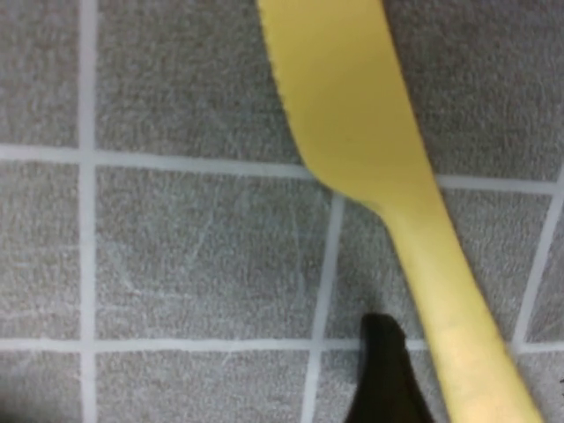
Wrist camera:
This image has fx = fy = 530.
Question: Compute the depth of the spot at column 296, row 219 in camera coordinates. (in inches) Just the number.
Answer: 4.5

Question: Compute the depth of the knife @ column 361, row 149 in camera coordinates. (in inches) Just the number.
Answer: 4.3

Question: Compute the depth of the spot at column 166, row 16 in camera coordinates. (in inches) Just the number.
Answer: 3.8

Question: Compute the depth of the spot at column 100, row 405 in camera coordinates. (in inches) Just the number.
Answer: 4.8

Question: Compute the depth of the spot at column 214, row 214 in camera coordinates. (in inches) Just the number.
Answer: 4.4

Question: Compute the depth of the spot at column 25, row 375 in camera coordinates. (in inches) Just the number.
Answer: 4.5

